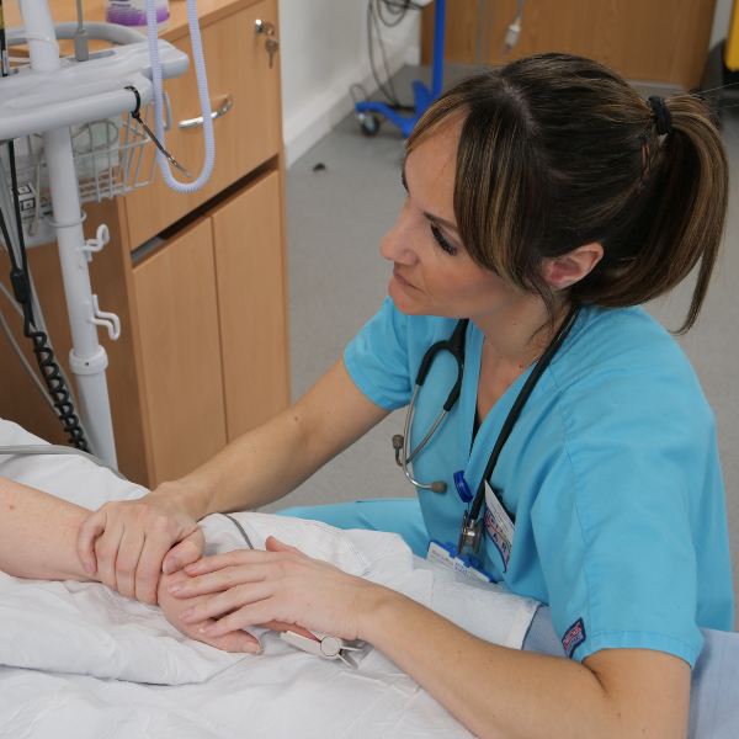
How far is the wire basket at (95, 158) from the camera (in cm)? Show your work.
Opposite edges: (17, 183), (153, 153)
Real size ≈ 21.0 cm
Apparent size = √((153 - 17)² + (183 - 153)²) = 139 px
Focal length ≈ 870 px
Depth = focal length · real size / apparent size = 870 · 21.0 / 139 = 131.4 cm
